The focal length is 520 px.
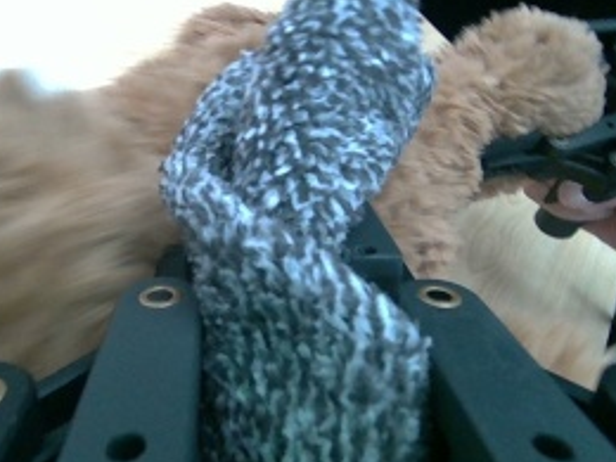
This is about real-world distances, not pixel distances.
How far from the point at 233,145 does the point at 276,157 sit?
11mm

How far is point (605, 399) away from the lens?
0.066 meters

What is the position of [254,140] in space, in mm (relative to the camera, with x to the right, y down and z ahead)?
(-9, -14, 81)

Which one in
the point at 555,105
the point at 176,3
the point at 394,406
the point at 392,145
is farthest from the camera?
the point at 176,3

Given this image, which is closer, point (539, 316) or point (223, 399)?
point (223, 399)

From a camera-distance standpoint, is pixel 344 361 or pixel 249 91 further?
pixel 249 91

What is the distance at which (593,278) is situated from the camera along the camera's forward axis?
401mm

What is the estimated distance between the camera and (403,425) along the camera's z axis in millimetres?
65

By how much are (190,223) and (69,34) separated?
22.9cm

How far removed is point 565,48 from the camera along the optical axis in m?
0.220

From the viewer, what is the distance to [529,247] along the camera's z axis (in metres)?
0.379

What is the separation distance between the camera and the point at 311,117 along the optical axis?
80mm

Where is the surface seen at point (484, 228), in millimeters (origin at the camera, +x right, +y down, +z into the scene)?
(116, -2, 363)

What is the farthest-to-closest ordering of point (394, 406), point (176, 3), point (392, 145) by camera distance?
1. point (176, 3)
2. point (392, 145)
3. point (394, 406)

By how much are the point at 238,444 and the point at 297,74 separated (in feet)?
0.181

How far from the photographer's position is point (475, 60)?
8.67 inches

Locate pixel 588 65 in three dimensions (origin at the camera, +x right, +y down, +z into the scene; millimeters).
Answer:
(111, -67, 222)

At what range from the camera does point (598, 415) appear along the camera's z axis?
0.219 ft

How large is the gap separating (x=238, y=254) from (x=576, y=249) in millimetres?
399

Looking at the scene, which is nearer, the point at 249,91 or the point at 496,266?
the point at 249,91

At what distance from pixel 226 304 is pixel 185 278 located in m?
0.019

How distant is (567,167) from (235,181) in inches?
7.39

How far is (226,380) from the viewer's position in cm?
7.1
